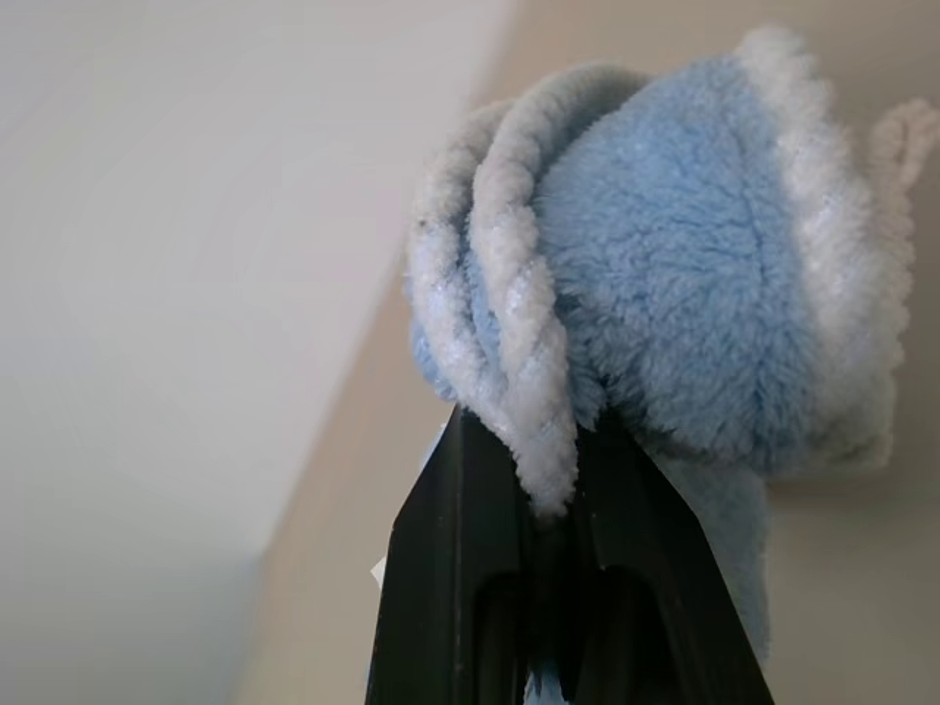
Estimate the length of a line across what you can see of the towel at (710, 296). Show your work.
Actual size ≈ 6.7 cm
Edge pixels: (454, 138), (894, 411)
Size in the image = √((894 − 454)² + (411 − 138)²) = 518 px
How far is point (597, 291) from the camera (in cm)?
6.9
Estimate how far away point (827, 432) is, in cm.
6.6
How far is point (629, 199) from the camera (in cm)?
7.3
